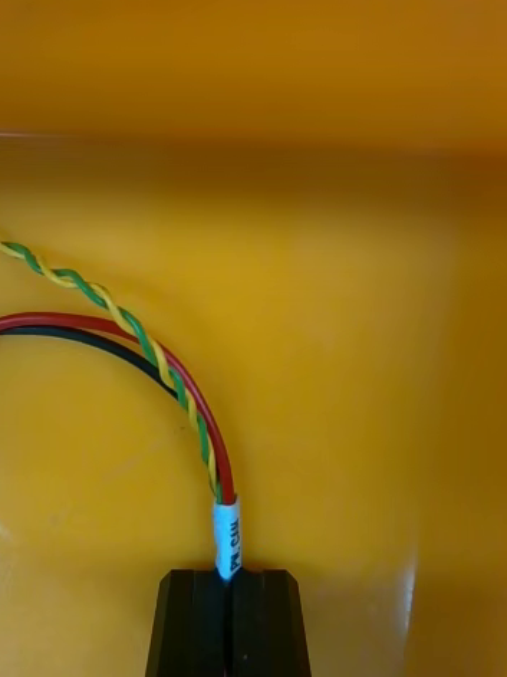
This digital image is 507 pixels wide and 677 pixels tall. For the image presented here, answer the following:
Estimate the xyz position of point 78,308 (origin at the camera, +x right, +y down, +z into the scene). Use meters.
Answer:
(-0.028, -0.005, 0.089)

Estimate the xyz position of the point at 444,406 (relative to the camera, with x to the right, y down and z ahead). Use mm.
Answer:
(32, 11, 96)

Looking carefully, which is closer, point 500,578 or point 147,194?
point 147,194

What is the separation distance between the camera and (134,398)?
9.3 centimetres

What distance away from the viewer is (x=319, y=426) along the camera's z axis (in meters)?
0.096

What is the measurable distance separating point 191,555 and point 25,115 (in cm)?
7.7

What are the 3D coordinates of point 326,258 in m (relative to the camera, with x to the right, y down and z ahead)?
(0.011, -0.013, 0.088)

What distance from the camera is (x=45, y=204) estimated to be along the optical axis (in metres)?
0.084

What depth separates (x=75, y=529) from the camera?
99 millimetres

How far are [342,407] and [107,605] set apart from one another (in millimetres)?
56

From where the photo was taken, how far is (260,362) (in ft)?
0.302

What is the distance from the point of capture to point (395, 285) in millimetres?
90

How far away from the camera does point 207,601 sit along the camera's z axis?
3.75 inches

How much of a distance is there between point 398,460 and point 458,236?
0.126 ft

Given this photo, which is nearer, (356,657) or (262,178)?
(262,178)

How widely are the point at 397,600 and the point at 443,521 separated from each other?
0.018 metres

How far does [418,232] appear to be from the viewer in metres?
0.088

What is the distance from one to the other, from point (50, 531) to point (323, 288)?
6.3 cm

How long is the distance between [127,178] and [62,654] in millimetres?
87

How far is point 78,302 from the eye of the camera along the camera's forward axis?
8.8cm
